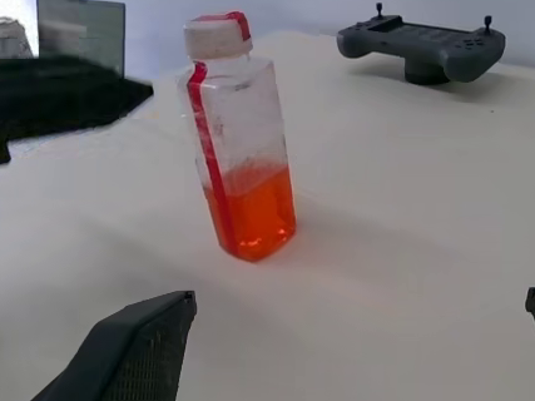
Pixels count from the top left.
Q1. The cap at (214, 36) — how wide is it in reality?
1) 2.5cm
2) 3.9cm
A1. 1) 2.5cm

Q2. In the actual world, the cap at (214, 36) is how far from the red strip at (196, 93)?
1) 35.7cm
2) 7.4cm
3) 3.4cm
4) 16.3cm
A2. 3) 3.4cm

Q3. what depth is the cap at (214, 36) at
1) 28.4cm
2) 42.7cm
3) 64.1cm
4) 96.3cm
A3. 1) 28.4cm

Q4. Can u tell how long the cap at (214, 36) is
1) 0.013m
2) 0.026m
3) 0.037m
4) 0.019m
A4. 3) 0.037m

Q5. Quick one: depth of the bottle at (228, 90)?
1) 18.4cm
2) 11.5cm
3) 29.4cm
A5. 3) 29.4cm

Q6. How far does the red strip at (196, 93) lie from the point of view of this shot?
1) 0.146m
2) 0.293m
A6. 2) 0.293m

